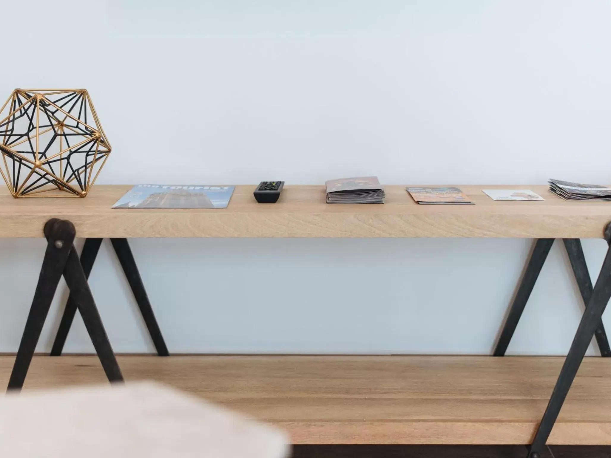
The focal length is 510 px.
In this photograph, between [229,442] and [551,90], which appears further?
[551,90]

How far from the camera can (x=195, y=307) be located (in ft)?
5.28

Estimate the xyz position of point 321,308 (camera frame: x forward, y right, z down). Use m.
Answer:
(1.60, 0.05, 0.25)

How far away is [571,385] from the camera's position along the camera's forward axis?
1.44 m

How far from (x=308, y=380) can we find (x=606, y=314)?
38.0 inches

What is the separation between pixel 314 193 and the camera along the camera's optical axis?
1.36m

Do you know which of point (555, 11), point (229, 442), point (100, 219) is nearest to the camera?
point (229, 442)

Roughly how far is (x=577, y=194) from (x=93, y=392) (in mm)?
1230

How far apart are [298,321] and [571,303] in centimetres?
86

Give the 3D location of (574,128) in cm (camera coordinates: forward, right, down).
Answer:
(144, 77, -29)

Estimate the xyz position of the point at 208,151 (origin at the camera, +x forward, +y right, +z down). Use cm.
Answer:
(147, -28, -22)

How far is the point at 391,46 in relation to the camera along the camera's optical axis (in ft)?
4.56

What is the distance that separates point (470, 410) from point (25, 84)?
1486 mm

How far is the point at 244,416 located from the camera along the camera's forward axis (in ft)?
4.21

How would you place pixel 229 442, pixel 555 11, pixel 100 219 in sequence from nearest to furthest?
pixel 229 442 < pixel 100 219 < pixel 555 11

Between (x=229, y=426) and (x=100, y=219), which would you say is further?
(x=100, y=219)

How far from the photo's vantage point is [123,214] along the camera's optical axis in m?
1.15

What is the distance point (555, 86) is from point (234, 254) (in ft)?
3.42

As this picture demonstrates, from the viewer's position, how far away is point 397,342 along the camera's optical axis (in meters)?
1.63

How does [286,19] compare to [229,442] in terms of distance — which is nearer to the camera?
[229,442]

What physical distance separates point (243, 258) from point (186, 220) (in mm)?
440

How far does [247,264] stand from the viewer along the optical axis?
1573 mm

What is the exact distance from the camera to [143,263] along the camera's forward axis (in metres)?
1.58
